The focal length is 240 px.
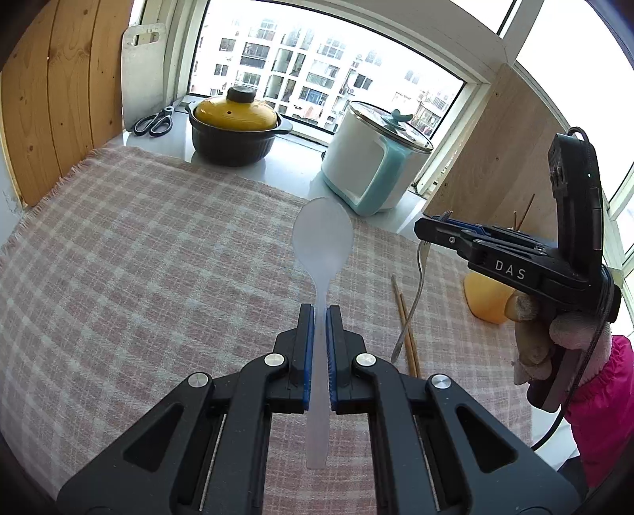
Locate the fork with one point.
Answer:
(416,293)

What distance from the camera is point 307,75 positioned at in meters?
0.452

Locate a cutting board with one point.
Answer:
[143, 71]

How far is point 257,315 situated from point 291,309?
0.038 meters

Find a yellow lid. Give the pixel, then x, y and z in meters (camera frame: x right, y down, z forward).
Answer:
(238, 127), at (-0.120, -0.185, 0.321)

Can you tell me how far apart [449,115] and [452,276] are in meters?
0.369

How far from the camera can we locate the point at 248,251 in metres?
0.284

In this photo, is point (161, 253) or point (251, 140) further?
point (251, 140)

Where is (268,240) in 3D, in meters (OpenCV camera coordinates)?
(-0.062, -0.013, 0.305)

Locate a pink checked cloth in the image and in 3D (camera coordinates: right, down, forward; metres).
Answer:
[139, 246], at (-0.208, -0.005, 0.229)

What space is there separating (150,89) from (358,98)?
1.585ft

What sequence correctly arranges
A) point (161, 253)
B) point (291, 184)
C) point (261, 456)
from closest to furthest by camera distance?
point (261, 456) → point (161, 253) → point (291, 184)

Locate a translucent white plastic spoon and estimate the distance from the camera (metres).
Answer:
[323, 238], 0.142 metres

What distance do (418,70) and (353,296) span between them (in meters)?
0.503

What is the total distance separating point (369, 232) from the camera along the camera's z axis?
388 mm

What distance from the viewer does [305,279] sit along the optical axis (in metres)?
0.288

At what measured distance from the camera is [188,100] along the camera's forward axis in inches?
18.44

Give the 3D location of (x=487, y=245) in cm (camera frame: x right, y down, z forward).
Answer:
(10.0, -0.3, 11.9)

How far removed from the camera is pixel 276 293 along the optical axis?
0.860ft

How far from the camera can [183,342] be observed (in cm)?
19.1

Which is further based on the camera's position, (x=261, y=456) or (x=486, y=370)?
(x=486, y=370)

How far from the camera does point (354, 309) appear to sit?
28.5 cm
